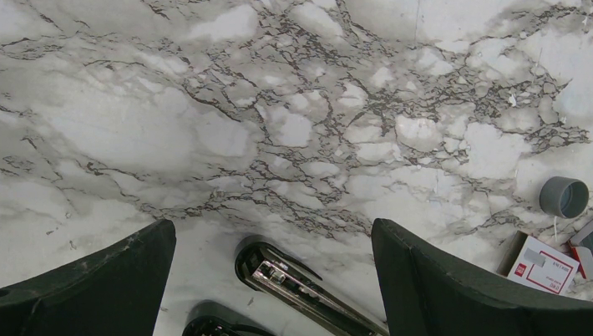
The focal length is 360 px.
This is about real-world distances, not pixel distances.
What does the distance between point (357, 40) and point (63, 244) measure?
0.215m

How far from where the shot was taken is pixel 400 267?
0.113 metres

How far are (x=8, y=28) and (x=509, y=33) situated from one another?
1.026ft

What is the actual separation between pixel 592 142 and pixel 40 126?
1.318ft

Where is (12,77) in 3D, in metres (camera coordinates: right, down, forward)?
(-0.146, -0.047, 0.185)

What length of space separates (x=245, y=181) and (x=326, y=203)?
0.058m

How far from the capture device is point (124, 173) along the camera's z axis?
0.206m

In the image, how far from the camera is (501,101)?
0.893 ft

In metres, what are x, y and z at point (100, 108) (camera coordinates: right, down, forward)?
(-0.108, -0.033, 0.198)

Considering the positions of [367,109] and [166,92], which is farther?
[367,109]

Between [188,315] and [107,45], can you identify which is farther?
[188,315]

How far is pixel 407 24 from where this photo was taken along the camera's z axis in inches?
9.52

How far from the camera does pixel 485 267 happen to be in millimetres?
293

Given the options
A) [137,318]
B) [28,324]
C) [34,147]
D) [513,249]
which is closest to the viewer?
[28,324]

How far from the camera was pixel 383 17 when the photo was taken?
236mm

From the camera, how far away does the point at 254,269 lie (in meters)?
0.204

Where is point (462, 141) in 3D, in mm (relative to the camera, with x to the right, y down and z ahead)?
(122, -19, 268)

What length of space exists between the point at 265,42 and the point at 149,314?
162 millimetres

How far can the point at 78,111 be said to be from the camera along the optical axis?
0.195m

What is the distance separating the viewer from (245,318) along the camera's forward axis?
0.789 feet

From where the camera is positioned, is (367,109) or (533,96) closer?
(367,109)

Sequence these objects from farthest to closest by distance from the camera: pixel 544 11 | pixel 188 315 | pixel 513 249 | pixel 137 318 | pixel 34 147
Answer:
pixel 513 249
pixel 544 11
pixel 188 315
pixel 34 147
pixel 137 318
